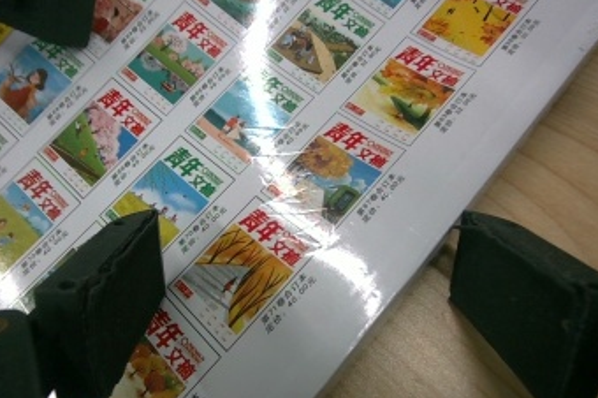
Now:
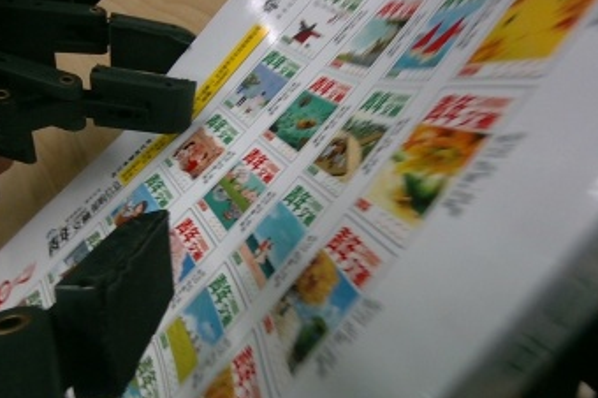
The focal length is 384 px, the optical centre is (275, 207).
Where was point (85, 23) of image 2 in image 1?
out of view
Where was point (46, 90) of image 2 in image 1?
out of view
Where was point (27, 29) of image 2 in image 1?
out of view
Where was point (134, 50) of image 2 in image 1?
out of view
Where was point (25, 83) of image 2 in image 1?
out of view
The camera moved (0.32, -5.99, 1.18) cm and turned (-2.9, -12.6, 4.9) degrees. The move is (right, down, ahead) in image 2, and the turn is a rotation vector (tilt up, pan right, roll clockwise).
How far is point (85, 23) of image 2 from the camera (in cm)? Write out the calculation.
Same point in image 1: out of view, so can't triangulate
Depth: about 17.8 cm
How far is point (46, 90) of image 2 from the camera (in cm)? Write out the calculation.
Same point in image 1: out of view, so can't triangulate
Depth: about 13.9 cm
